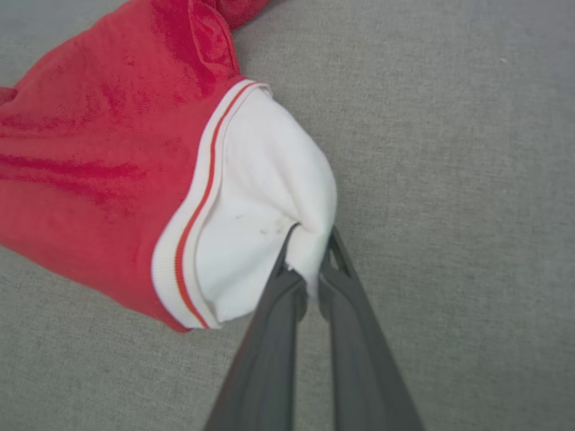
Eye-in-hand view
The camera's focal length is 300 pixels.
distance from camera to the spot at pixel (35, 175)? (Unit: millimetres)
Depth: 191 millimetres.
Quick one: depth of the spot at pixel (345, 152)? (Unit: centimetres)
About 17.7 centimetres from the camera.
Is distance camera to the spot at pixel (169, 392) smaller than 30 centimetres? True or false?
true
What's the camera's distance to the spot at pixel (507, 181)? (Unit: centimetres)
Roughly 15.3 centimetres from the viewpoint.
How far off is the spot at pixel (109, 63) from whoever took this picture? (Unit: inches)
8.1 inches or so.
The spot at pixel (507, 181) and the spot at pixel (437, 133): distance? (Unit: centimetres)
I get 4.6 centimetres.
